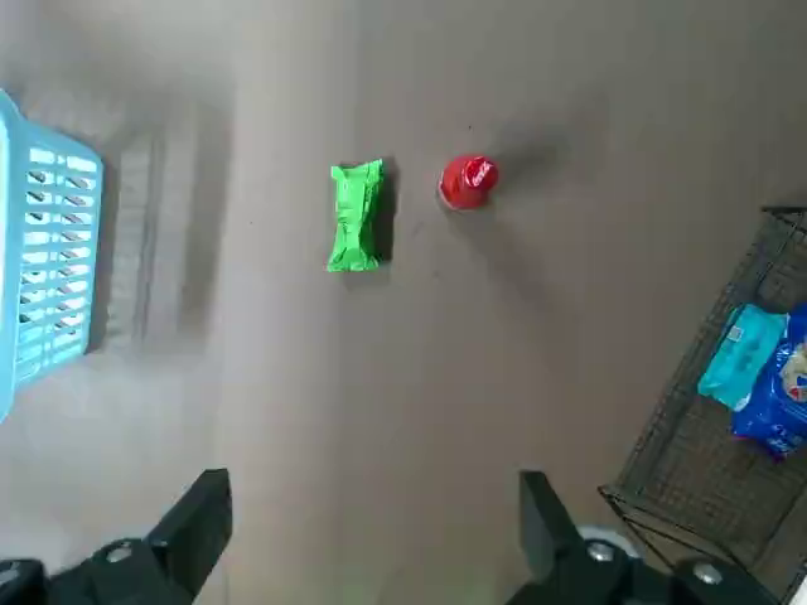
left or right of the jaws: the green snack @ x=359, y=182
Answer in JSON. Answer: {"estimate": "left"}
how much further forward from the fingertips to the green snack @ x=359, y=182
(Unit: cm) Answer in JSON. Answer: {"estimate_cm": 40.9}
